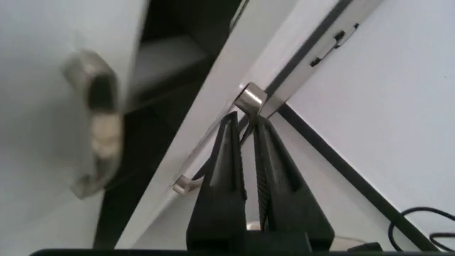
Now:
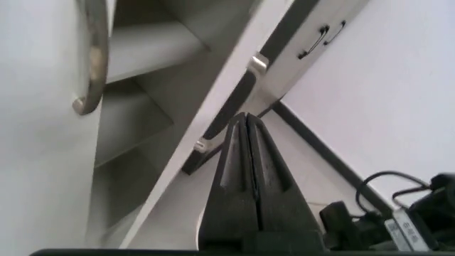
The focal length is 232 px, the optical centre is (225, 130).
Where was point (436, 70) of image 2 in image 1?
out of view
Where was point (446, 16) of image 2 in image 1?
out of view
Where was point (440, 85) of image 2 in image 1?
out of view
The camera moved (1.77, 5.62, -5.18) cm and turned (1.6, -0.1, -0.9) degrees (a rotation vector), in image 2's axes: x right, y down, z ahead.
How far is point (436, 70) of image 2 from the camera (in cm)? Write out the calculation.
In image 1: out of view, so can't triangulate
Depth ≈ 84.9 cm
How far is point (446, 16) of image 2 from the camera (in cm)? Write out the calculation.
In image 1: out of view, so can't triangulate
Depth ≈ 74.4 cm
